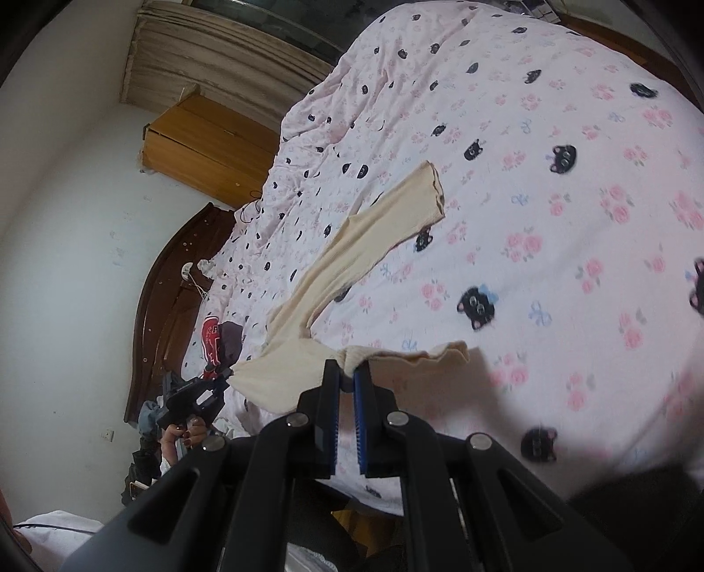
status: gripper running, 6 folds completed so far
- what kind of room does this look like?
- a bedroom
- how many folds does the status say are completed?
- 6 folds
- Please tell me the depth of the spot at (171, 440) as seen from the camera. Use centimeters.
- 35.8cm.
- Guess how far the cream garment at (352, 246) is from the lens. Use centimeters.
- 42.1cm.
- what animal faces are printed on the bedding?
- black cats
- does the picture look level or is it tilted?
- it's tilted
